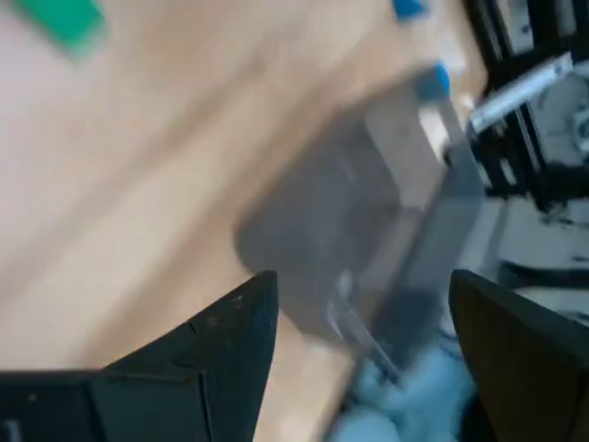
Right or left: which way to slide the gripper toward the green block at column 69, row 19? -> left
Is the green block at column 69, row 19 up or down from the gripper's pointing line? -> up
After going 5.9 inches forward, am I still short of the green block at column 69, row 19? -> no
